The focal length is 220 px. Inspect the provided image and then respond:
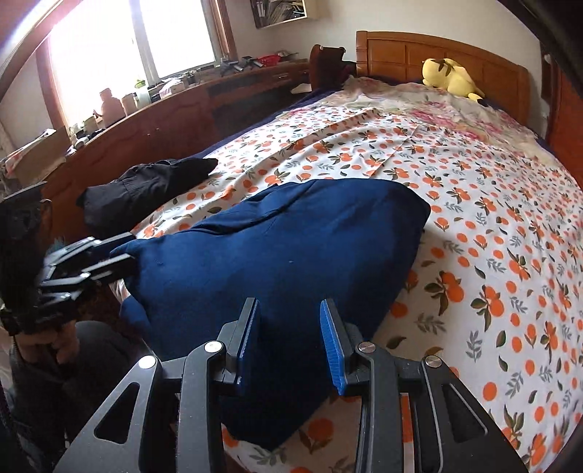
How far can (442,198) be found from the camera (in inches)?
10.23

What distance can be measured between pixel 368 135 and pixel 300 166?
22.3 centimetres

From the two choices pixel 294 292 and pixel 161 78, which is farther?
pixel 161 78

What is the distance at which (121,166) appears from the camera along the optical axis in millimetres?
812

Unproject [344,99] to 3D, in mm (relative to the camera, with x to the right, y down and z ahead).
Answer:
(253, -690, 853)

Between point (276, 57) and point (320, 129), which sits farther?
point (276, 57)

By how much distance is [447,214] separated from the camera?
0.234m

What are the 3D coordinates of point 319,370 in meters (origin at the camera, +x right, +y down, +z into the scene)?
(0.016, 0.066, 0.108)

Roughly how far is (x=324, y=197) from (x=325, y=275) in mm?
88

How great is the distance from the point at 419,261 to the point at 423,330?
0.073 metres

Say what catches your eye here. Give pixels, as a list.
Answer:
- orange-print sheet [492,233]
- black garment [146,189]

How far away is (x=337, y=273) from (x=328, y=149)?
1.138 ft

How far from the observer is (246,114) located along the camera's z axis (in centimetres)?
129.4

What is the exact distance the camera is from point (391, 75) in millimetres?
1197

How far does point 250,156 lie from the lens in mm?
427

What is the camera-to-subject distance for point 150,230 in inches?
11.14

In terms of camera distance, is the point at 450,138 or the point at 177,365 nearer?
the point at 177,365

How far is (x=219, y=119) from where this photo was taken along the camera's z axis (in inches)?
45.80
